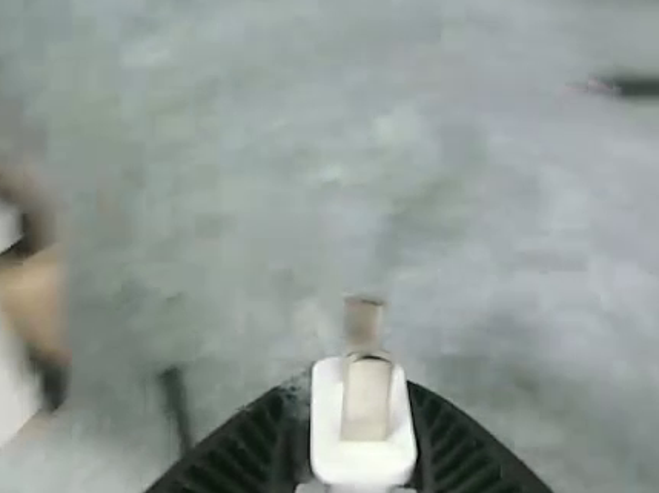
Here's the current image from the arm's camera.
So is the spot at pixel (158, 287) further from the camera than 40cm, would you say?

no

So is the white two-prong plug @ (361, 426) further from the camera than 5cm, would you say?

yes

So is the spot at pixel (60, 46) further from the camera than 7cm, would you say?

yes

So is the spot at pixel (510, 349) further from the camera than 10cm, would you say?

yes

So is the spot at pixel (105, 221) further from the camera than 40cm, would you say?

no

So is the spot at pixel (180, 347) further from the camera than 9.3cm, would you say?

yes

